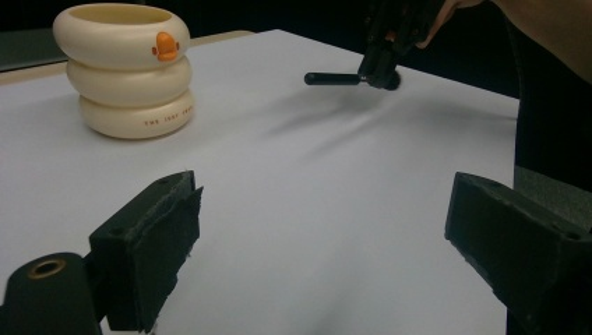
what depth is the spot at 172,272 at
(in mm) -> 80 mm
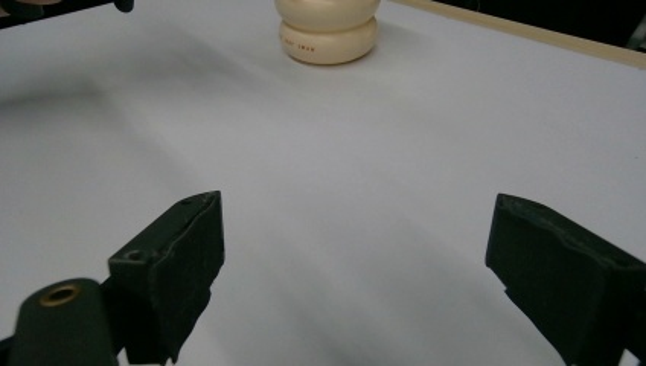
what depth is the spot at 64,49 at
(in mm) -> 387 mm
